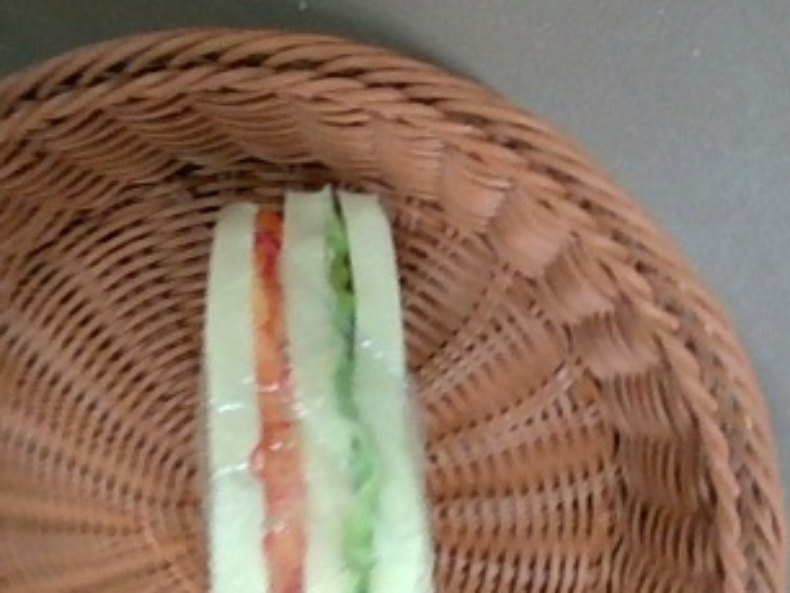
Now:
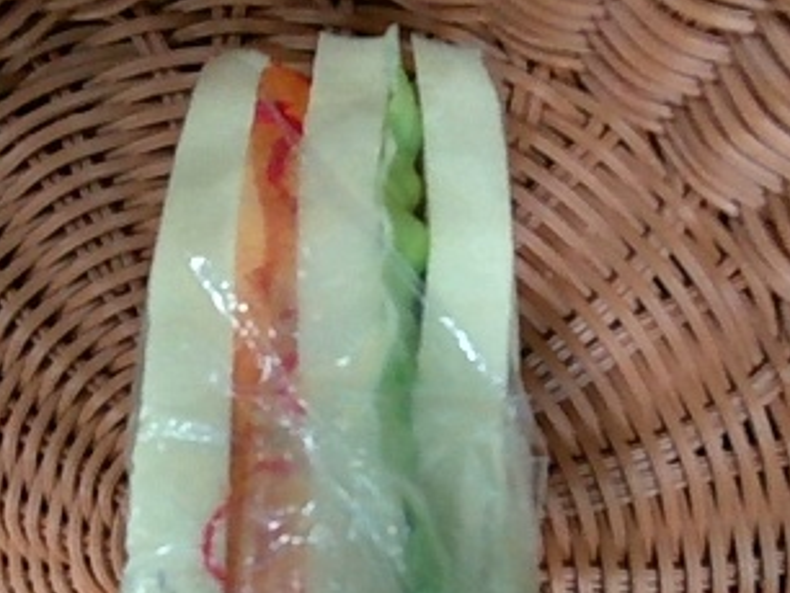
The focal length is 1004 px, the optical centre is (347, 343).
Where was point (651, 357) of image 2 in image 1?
[494, 366]
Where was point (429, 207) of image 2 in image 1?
[354, 285]
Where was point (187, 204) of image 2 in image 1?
[220, 291]
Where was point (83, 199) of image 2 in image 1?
[145, 291]
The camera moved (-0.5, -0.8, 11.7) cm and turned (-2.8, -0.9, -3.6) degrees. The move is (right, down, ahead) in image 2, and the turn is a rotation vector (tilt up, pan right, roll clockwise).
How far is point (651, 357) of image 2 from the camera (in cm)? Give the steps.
In image 1: (494, 366)
Lens distortion: small
Corrected for the turn = (494, 366) rotated by (2.8, 0.9, 3.6) degrees = (510, 327)
Parallax in x = 510 - 651 = -141 px
Pixels from centre = 510 - 347 = 163 px
Depth = (focal length · move right - pixels from centre · move ahead) / parallax = (1004 · (-0.5) - 163 · 11.7) / (-141) = (-502 - 1907.1) / (-141) = -2409.1 / (-141) = 17.1 cm
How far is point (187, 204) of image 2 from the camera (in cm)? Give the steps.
In image 1: (220, 291)
Lens distortion: small
Corrected for the turn = (220, 291) rotated by (2.8, 0.9, 3.6) degrees = (241, 234)
Parallax in x = 241 - 187 = 54 px
Pixels from centre = 241 - 347 = -106 px
Depth = (focal length · move right - pixels from centre · move ahead) / parallax = (1004 · (-0.5) - (-106) · 11.7) / 54 = (-502 - (-1240.2)) / 54 = 738.2 / 54 = 13.7 cm
